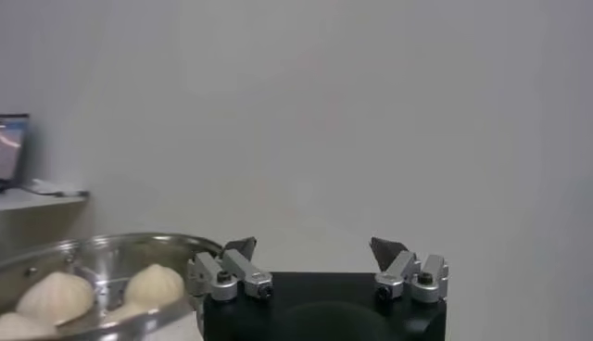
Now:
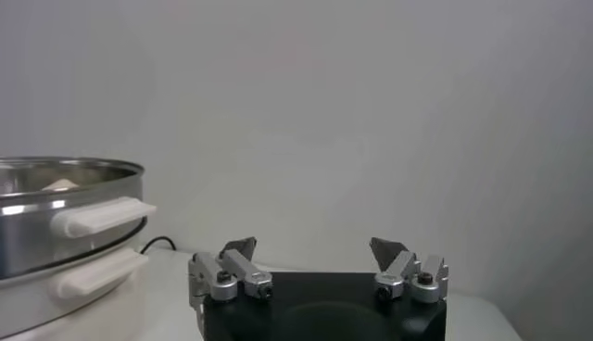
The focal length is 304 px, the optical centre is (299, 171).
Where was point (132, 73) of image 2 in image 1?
[222, 137]
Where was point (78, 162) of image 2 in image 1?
[169, 238]
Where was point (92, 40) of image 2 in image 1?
[189, 108]
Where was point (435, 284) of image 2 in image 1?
on the gripper
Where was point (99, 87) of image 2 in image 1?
[193, 151]
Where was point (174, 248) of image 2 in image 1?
hidden
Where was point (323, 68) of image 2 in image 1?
[424, 128]
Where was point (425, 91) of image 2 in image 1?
[568, 154]
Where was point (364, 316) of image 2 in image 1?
on the gripper
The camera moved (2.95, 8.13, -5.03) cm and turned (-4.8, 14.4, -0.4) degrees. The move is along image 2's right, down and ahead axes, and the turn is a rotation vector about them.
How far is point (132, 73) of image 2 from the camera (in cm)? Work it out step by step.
Same point in image 1: (222, 137)
Lens distortion: small
Without the rotation = (222, 137) rotated by (4.8, -14.4, 0.4) degrees = (132, 105)
Shift in y = 105 - 73 = 32 px
Pixels from centre = 105 - 171 = -66 px
Depth = (focal length * move down - pixels from centre * move ahead) / shift = (304 * 8.13 - (-66) * (-5.03)) / 32 = (2471.52 - 331.98) / 32 = 2139.54 / 32 = 66.9 cm
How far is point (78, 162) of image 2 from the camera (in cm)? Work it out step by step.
Same point in image 1: (169, 238)
Lens distortion: small
Without the rotation = (169, 238) rotated by (4.8, -14.4, 0.4) degrees = (68, 219)
Shift in y = 219 - 162 = 57 px
Pixels from centre = 219 - 171 = 48 px
Depth = (focal length * move down - pixels from centre * move ahead) / shift = (304 * 8.13 - 48 * (-5.03)) / 57 = (2471.52 - (-241.44)) / 57 = 2712.96 / 57 = 47.6 cm
